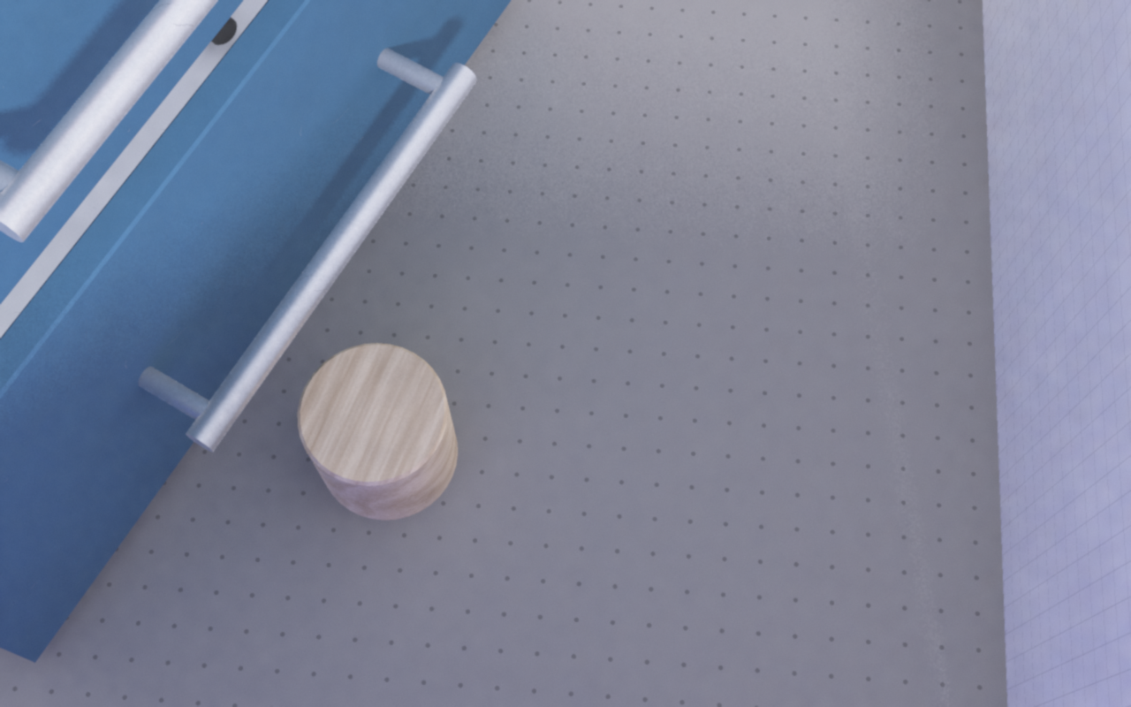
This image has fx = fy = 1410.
distance from camera to pixel (565, 589) (centimeters) = 54
depth reading for the cylinder at (379, 430) (centimeters) = 51
the cylinder at (379, 430) distance from pixel (565, 589) (centimeters) = 10
pixel (585, 433) z distance from camera (centimeters) = 56
